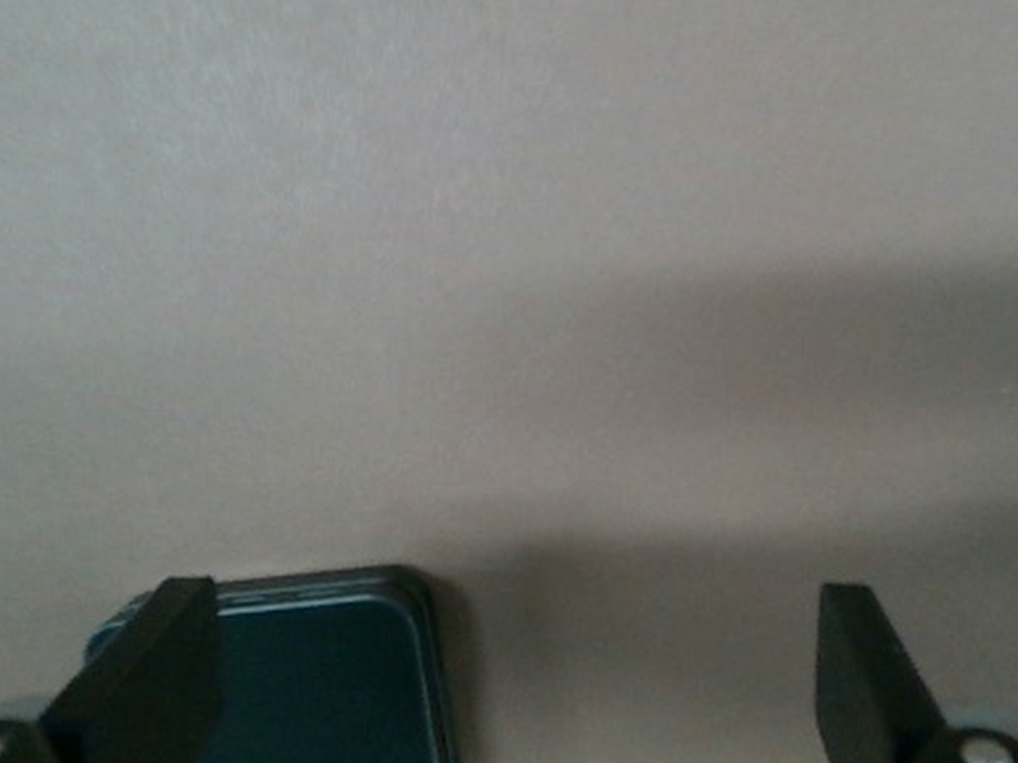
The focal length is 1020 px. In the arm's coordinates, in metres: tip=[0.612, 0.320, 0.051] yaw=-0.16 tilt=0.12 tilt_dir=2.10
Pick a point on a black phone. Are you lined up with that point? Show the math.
Black phone: pixel (312, 722)
Going straight down, the gripper lands at: (562, 509)
Error right in the picture ≈ -0.051 m
Error up in the picture ≈ -0.041 m
Picture right, in the arm's axes = (cos(yaw), sin(yaw)) = (cos(-0.16), sin(-0.16)) = (0.987, -0.159)
Picture up, in the arm's axes = (-sin(yaw), cos(yaw)) = (0.159, 0.987)
Move = error right · picture right + error up · picture up = -0.051 · (0.987, -0.159) + (-0.041) · (0.159, 0.987) = (-0.057, -0.032) m
Goal = tip + move = (0.612, 0.320) + (-0.057, -0.032) = (0.555, 0.288) m
Distance to move = √((-0.057)² + (-0.032)²) = 0.065 m
Lined up (within 0.02 m)? 0.065 ≥ 0.02, so no
